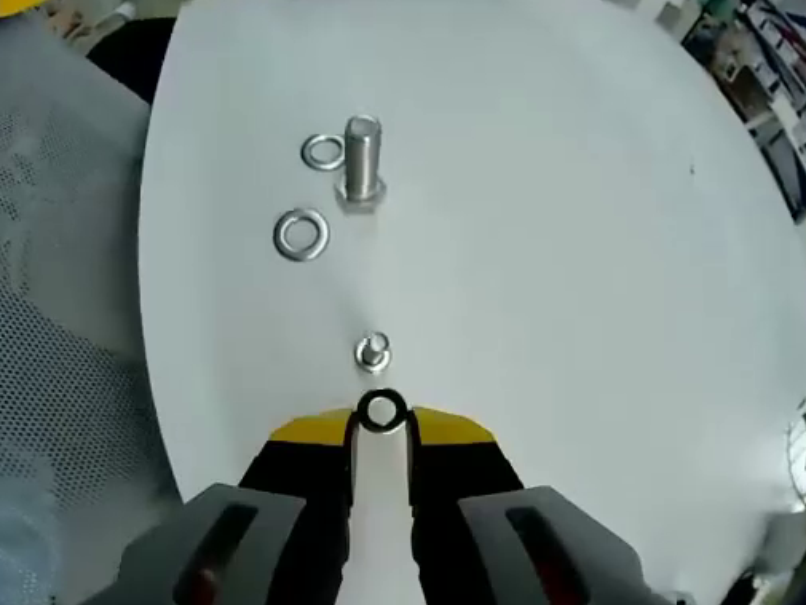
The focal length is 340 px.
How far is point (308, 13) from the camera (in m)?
0.322
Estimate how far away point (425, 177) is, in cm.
23.5
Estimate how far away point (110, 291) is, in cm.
20.3
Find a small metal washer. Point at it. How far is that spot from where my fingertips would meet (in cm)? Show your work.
Where the fingertips would meet: pixel (395, 400), depth ≈ 12.8 cm
Small metal washer: pixel (300, 214), depth ≈ 21.9 cm
Forward = object depth - fingertip depth = 21.9 - 12.8 = 9.1 cm
Right of the fingertips ≈ -5.6 cm
Down from the fingertips ≈ -8.7 cm
Total distance = sqrt(forward^2 + right^2 + down^2) = sqrt(9.1^2 + (-5.6)^2 + (-8.7)^2) = 13.8 cm
